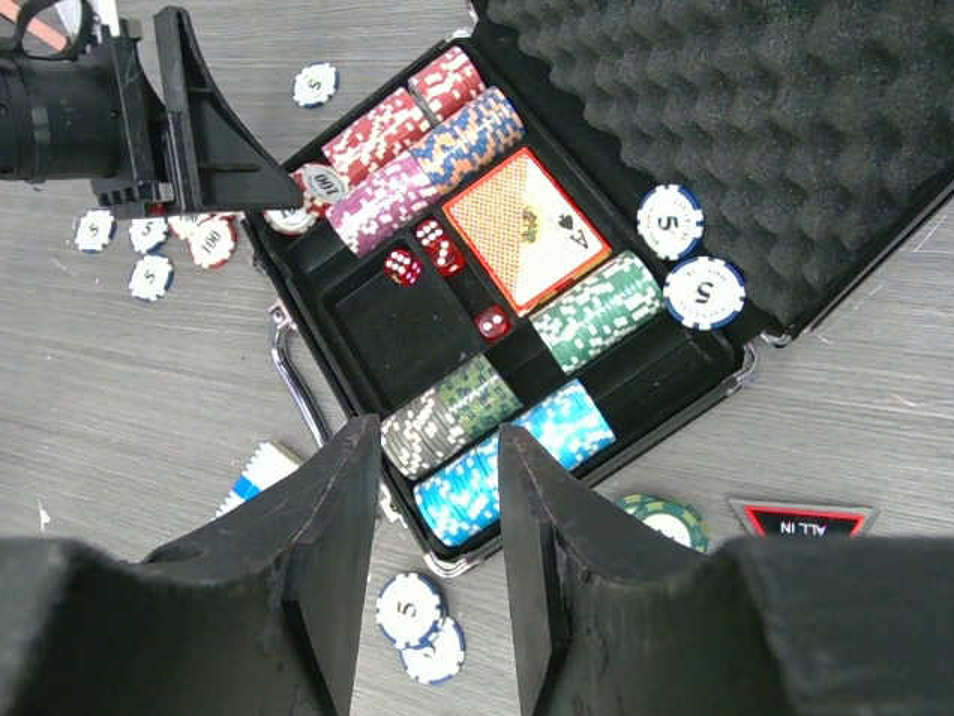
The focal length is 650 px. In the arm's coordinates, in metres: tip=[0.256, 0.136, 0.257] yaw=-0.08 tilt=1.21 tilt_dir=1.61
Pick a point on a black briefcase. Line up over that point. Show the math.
Black briefcase: at (821, 113)
Where the gripper would land: (576, 514)
Offset right in the picture ≈ 0.119 m
Offset up in the picture ≈ 0.133 m
Picture right, in the arm's axes = (cos(yaw), sin(yaw)) = (cos(-0.08), sin(-0.08)) = (0.997, -0.080)
Picture up, in the arm's axes = (-sin(yaw), cos(yaw)) = (0.080, 0.997)
Move = offset right * picture right + offset up * picture up = 0.119 * (0.997, -0.080) + 0.133 * (0.080, 0.997) = (0.129, 0.123) m
Goal = tip + move = (0.256, 0.136) + (0.129, 0.123) = (0.385, 0.259) m
Distance to move = sqrt(0.129^2 + 0.123^2) = 0.178 m
Already lined up (within 0.02 m)? 0.178 >= 0.02, so no
